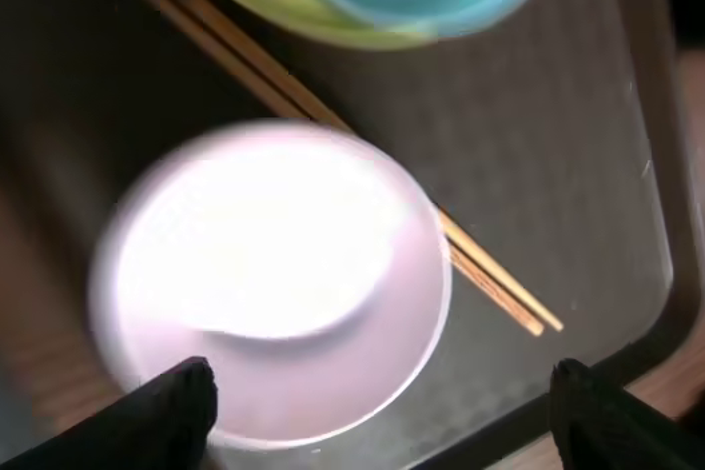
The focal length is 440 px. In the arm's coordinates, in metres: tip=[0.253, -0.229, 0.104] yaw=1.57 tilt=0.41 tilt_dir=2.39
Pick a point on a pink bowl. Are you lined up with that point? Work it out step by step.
Pink bowl: pixel (274, 283)
Where the gripper would land: (313, 275)
Gap right in the image ~ -0.016 m
Gap up in the image ~ -0.003 m
Image right, in the arm's axes = (cos(yaw), sin(yaw)) = (cos(1.57), sin(1.57)) = (0.001, 1.000)
Image up, in the arm's axes = (-sin(yaw), cos(yaw)) = (-1.000, 0.001)
Move = gap right * image right + gap up * image up = -0.016 * (0.001, 1.000) + (-0.003) * (-1.000, 0.001) = (0.003, -0.016) m
Target = tip + move = (0.253, -0.229) + (0.003, -0.016) = (0.256, -0.245) m
Length of the move = sqrt(0.003**2 + (-0.016)**2) = 0.016 m
Lined up (within 0.02 m)? 0.016 < 0.02, so yes
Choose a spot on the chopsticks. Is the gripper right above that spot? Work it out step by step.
Chopsticks: pixel (488, 273)
Where the gripper would land: (313, 275)
Gap right in the image ~ 0.093 m
Gap up in the image ~ -0.009 m
Image right, in the arm's axes = (cos(yaw), sin(yaw)) = (cos(1.57), sin(1.57)) = (0.001, 1.000)
Image up, in the arm's axes = (-sin(yaw), cos(yaw)) = (-1.000, 0.001)
Move = gap right * image right + gap up * image up = 0.093 * (0.001, 1.000) + (-0.009) * (-1.000, 0.001) = (0.009, 0.093) m
Target = tip + move = (0.253, -0.229) + (0.009, 0.093) = (0.262, -0.136) m
Length of the move = sqrt(0.009**2 + 0.093**2) = 0.093 m
Lined up (within 0.02 m)? 0.093 >= 0.02, so no
